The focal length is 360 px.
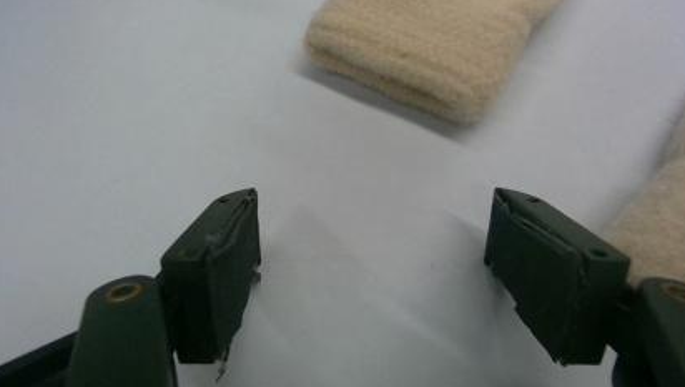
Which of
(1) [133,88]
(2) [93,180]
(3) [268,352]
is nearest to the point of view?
(3) [268,352]

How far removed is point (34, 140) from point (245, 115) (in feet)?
0.255

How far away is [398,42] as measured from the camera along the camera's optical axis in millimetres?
124

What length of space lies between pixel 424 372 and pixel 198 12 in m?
0.175

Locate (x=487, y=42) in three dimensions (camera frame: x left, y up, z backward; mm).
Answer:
(-51, 53, -125)

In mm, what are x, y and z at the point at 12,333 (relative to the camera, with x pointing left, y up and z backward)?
(90, -38, -98)

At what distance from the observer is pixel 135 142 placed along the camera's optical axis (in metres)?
0.129

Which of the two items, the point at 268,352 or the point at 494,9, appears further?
the point at 494,9

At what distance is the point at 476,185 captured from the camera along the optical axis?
4.64 inches

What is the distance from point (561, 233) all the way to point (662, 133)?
0.323ft

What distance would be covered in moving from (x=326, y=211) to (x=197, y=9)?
12.5cm

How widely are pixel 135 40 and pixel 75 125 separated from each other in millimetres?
49

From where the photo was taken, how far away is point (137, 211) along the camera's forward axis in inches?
4.54

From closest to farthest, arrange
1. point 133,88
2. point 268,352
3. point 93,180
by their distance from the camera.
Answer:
point 268,352 → point 93,180 → point 133,88

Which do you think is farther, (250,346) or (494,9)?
(494,9)

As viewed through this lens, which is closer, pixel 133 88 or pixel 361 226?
pixel 361 226

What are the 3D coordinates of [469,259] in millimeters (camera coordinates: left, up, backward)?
(-37, -20, -106)

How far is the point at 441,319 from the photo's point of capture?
0.097m

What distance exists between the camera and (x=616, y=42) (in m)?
0.153

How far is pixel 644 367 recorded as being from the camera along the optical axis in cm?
5.7

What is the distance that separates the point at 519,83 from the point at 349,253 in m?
0.097

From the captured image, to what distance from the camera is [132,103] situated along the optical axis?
13.8 centimetres

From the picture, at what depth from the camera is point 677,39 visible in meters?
0.153
